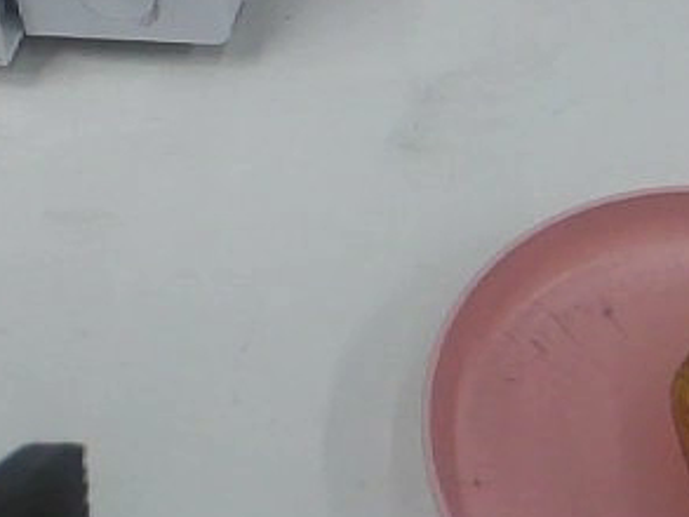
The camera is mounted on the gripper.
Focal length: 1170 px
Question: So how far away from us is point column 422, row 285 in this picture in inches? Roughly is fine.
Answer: 18

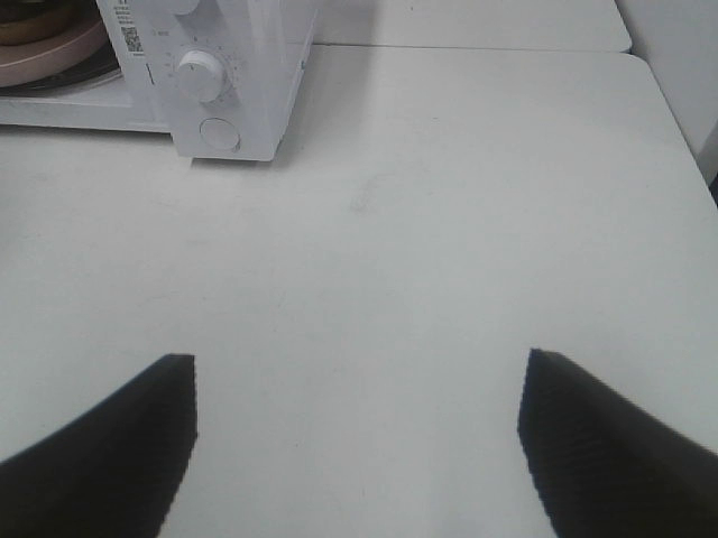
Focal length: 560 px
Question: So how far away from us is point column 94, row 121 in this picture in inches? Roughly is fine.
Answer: 22

